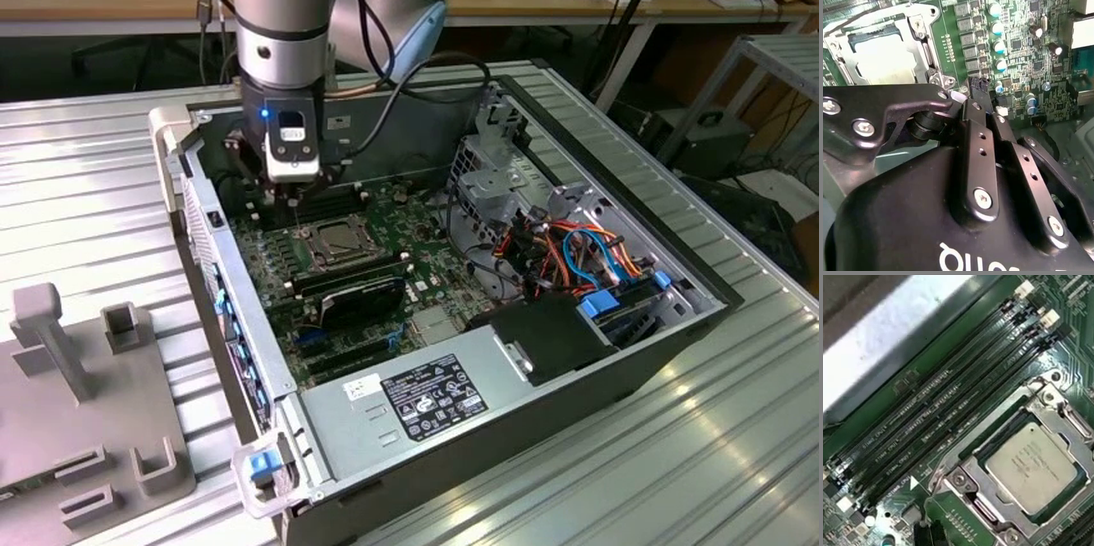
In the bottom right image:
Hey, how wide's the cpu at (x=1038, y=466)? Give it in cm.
~4.3 centimeters.
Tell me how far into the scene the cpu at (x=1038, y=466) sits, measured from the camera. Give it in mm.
~199 millimeters.
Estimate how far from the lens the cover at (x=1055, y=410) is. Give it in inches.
~7.9 inches.
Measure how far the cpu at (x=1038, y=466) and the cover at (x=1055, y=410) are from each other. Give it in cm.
~3.3 centimeters.
